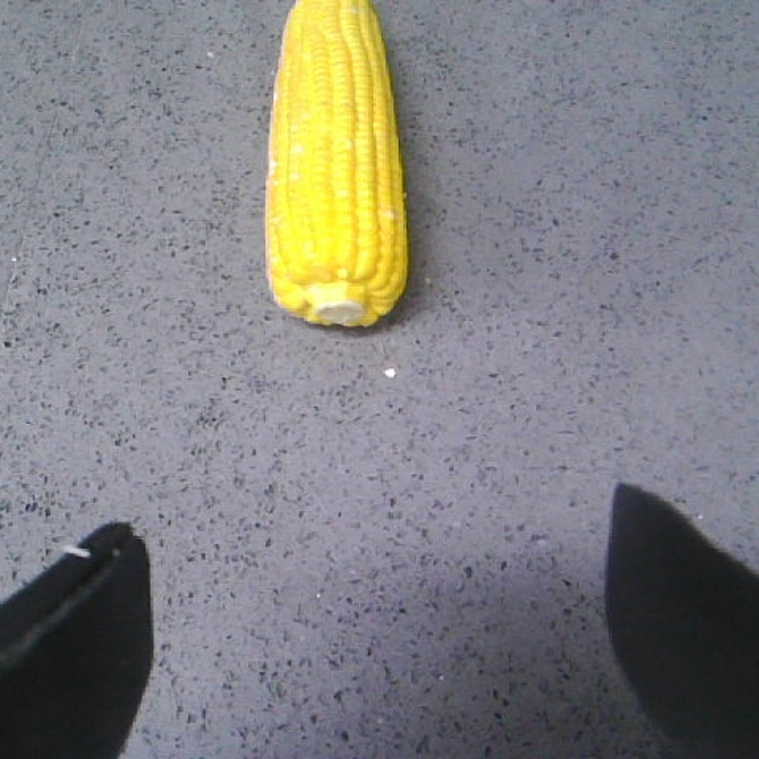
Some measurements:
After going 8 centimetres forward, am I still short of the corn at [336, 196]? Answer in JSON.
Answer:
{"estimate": true}
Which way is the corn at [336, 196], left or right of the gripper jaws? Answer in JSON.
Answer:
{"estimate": "left"}
